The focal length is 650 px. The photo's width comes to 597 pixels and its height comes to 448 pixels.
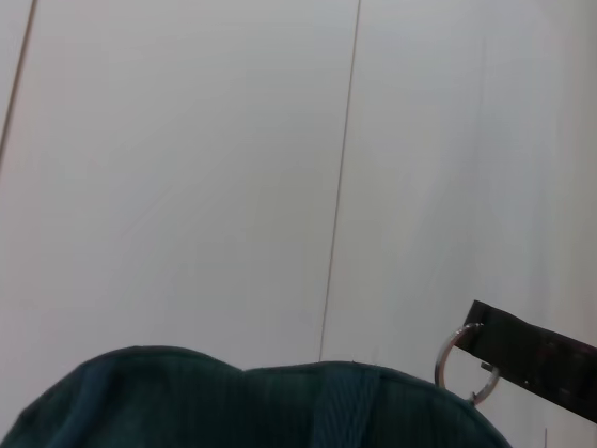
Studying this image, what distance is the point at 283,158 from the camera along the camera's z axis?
65.0 cm

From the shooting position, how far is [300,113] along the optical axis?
67.4 centimetres

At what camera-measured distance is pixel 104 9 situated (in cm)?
49.7

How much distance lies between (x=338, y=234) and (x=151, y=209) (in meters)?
0.254

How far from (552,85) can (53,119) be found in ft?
3.534

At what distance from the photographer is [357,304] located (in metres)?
0.741

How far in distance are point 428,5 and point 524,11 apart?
37.1 cm

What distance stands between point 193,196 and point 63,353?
16.8 centimetres

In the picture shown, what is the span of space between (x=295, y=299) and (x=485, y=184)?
1.620 ft

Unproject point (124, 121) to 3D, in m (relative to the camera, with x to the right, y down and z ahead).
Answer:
(-0.134, -0.079, 0.507)

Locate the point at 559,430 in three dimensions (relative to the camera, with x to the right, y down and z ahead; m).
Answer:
(0.497, 0.394, 1.245)

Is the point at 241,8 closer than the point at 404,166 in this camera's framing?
Yes

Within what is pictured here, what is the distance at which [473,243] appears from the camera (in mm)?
986

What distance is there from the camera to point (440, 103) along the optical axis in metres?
0.918

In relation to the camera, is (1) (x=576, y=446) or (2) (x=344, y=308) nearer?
(2) (x=344, y=308)

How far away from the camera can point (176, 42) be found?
1.804 ft

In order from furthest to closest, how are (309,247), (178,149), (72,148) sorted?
(309,247) > (178,149) > (72,148)

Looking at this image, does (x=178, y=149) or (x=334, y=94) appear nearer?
(x=178, y=149)

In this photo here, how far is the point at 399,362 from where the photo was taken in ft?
2.653

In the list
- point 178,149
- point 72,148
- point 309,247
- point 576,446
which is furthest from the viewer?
point 576,446

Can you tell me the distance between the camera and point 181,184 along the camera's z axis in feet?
1.795

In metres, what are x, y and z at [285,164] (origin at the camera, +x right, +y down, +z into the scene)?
(-0.013, -0.060, 0.653)

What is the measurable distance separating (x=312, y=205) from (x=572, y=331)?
88.4 centimetres
